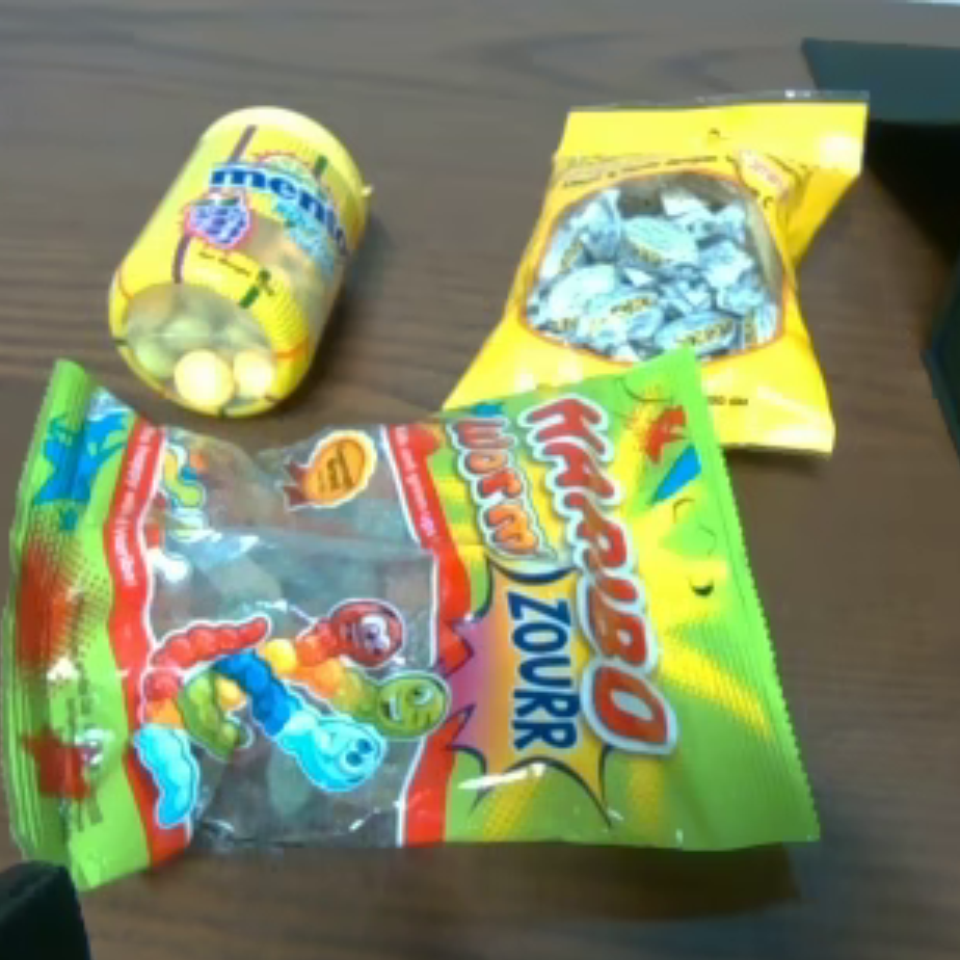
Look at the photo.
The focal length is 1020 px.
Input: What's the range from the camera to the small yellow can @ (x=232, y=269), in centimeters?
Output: Roughly 26.8 centimeters.
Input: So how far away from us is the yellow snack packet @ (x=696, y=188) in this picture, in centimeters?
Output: Close to 33.2 centimeters.
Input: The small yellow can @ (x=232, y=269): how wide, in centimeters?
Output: It measures about 5.3 centimeters.
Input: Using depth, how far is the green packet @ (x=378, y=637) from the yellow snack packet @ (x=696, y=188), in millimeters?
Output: About 194 millimeters.
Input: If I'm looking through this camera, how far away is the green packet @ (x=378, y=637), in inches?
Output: The green packet @ (x=378, y=637) sits about 9.1 inches away.
